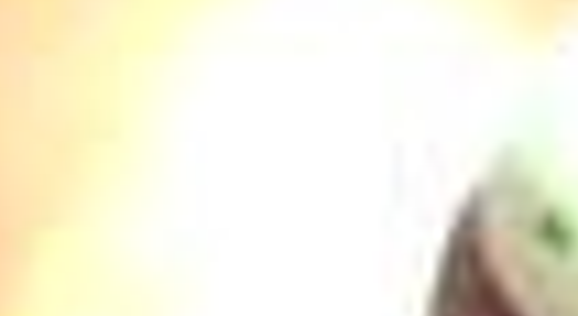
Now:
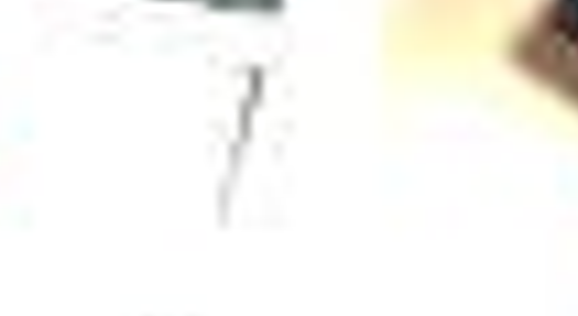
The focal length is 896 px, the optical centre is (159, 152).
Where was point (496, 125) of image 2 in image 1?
out of view
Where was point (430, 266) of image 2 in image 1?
[129, 41]
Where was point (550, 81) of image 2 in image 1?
out of view
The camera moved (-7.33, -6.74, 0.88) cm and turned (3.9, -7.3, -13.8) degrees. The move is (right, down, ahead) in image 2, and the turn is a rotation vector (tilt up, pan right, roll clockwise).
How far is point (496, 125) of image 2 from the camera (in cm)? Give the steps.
Match in image 1: out of view, so can't triangulate
Depth by eye ≈ 41.0 cm
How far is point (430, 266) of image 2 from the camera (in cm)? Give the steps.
Match in image 1: (129, 41)
Lens distortion: too large to triangulate
Depth by eye ≈ 37.6 cm
